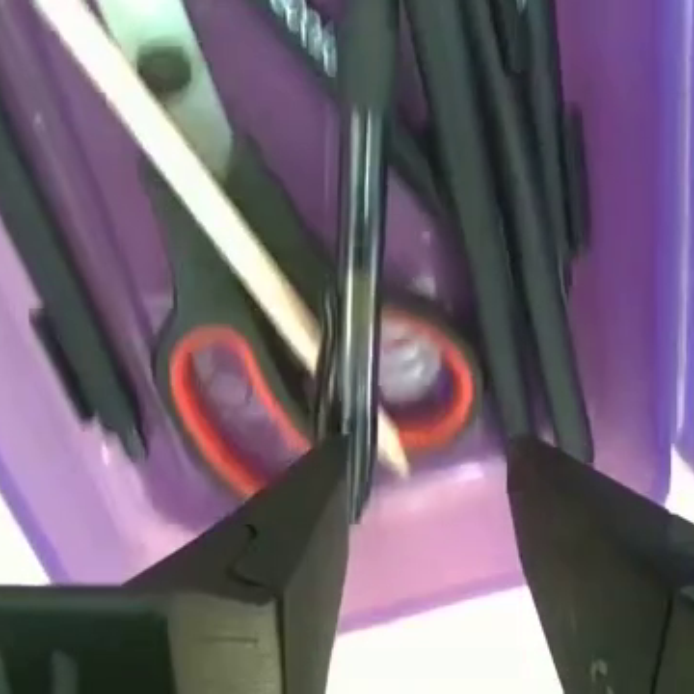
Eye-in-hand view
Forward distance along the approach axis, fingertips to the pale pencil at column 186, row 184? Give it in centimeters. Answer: 3.1 centimeters
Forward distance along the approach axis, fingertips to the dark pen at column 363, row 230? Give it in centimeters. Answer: 2.5 centimeters
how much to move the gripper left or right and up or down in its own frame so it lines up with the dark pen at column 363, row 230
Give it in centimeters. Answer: 1.2 centimeters left; 3.5 centimeters up
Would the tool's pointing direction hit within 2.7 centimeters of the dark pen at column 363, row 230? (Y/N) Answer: N
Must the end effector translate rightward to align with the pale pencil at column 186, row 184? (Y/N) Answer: N
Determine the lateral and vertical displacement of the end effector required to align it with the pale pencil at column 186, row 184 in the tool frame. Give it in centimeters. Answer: 4.7 centimeters left; 4.3 centimeters up
